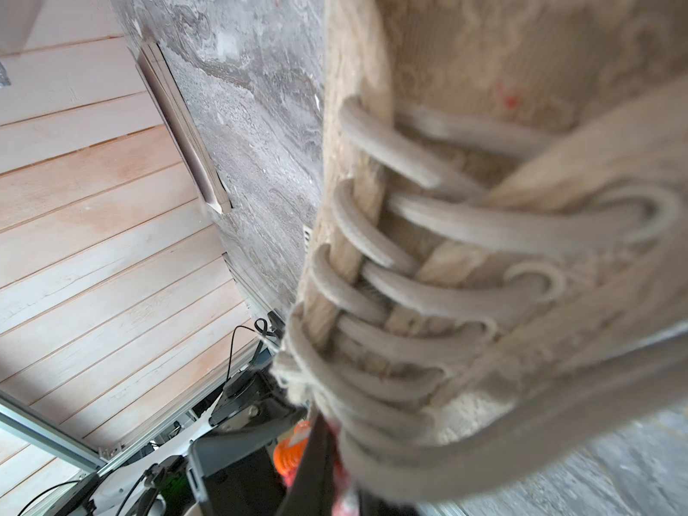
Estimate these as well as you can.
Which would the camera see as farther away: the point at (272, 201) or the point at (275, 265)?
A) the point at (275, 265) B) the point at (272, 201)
A
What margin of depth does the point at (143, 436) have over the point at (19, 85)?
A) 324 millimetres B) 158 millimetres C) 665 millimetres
A
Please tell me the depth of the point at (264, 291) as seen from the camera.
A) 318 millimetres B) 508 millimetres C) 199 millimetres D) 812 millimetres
B
